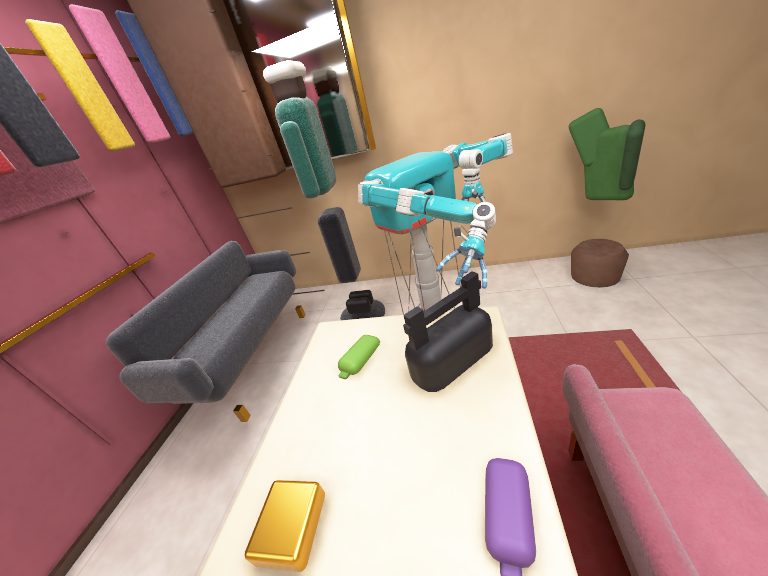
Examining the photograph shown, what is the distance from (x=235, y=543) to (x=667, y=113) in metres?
3.522

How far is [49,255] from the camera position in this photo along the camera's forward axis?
170.0cm

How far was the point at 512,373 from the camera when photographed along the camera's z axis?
41.83 inches

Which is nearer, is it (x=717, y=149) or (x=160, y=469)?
(x=160, y=469)

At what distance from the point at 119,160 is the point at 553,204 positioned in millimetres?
3435

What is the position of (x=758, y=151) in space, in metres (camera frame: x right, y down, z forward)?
(2.867, -1.045, 2.329)

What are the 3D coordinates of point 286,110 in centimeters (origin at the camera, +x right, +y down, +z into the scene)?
(-60.4, -109.9, 188.4)

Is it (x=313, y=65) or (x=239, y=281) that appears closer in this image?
(x=313, y=65)

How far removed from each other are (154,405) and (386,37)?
3.159 m

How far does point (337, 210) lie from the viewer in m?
2.376

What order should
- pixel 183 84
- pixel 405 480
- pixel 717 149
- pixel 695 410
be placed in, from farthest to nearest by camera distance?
1. pixel 717 149
2. pixel 183 84
3. pixel 695 410
4. pixel 405 480

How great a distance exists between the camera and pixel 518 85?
229.9 centimetres

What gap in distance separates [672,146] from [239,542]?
3.559 m

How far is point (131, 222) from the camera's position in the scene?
85.00 inches

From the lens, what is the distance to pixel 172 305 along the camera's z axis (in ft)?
6.495

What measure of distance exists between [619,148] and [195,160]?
133.60 inches

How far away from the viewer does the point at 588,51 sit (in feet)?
7.020

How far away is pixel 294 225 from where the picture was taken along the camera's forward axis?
3.209 m

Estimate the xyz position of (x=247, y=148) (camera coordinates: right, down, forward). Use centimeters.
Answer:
(-105.6, -108.0, 235.5)

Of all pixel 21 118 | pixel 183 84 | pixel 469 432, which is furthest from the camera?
pixel 183 84

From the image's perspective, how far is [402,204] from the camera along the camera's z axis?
1.099 m

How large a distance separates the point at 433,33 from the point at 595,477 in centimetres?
278.7

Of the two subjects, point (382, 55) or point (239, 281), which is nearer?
point (382, 55)
